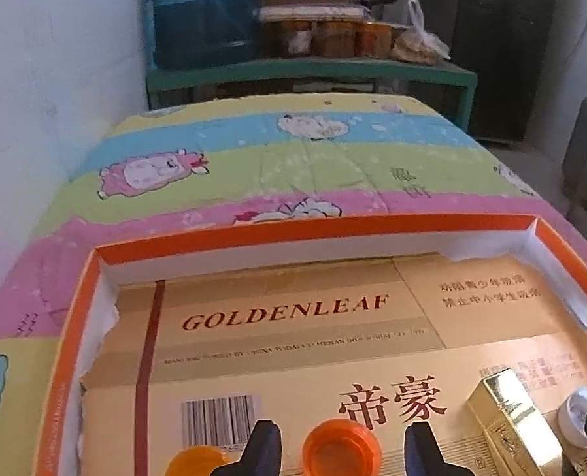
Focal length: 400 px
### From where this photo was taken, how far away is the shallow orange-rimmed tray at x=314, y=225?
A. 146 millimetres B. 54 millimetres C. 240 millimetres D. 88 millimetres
C

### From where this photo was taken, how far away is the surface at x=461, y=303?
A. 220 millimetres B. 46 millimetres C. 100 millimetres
A

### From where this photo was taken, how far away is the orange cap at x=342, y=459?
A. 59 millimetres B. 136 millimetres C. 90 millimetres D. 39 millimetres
B

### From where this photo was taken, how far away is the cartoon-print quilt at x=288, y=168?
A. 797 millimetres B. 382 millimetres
B

